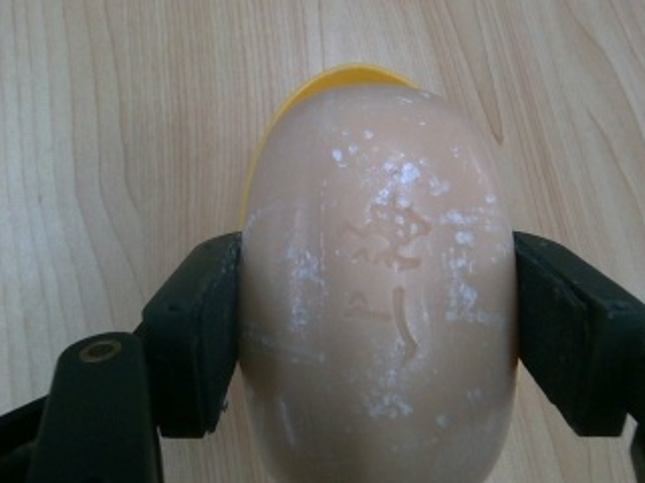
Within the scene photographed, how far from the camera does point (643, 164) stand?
0.626ft

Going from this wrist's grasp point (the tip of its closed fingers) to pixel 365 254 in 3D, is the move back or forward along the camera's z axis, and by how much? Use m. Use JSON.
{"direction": "back", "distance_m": 0.039}

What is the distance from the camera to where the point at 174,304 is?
0.219 ft

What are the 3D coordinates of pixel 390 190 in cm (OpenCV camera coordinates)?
(1.2, -0.9, 7.6)

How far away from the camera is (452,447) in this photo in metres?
0.072

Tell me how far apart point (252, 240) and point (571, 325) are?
5.6cm

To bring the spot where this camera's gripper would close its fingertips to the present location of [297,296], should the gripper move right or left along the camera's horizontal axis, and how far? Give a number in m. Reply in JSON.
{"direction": "left", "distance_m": 0.018}

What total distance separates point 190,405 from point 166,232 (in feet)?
0.370

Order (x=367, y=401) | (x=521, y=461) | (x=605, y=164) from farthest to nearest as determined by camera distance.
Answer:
1. (x=605, y=164)
2. (x=521, y=461)
3. (x=367, y=401)

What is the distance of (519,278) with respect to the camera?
84 mm

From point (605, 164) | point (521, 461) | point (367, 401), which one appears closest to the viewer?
point (367, 401)

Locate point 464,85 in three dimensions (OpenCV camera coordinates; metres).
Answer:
(0.064, -0.070, 0.193)

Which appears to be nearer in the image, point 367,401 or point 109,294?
point 367,401

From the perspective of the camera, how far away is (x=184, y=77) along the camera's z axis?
0.607ft

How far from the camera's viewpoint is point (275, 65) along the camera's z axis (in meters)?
0.189

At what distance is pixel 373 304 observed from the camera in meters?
0.071

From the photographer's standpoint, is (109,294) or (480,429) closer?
(480,429)

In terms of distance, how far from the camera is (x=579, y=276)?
0.240 feet

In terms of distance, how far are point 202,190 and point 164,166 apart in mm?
18

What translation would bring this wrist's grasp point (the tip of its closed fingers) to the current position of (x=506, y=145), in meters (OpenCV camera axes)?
(0.067, -0.048, 0.076)

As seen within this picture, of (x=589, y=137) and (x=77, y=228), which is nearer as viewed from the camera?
(x=77, y=228)

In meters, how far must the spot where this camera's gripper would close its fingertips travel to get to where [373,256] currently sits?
0.040

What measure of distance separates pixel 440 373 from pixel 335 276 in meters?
0.024

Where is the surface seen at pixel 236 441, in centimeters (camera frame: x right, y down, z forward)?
(-3.1, 7.2, 15.9)

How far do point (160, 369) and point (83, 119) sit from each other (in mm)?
148

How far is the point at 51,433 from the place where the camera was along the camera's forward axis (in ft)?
0.168

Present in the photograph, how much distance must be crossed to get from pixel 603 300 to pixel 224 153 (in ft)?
0.482
